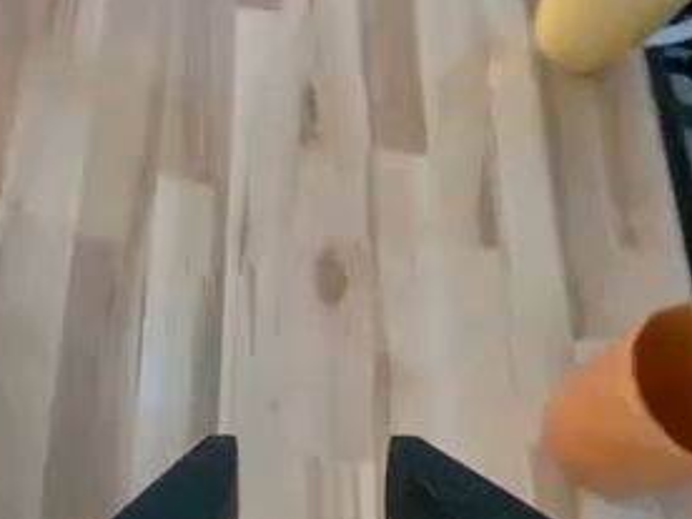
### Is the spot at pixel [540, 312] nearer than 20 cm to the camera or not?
no

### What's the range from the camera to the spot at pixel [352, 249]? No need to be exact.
about 50 cm

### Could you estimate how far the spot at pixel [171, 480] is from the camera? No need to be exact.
about 9 cm

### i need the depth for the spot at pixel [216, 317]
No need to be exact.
about 46 cm

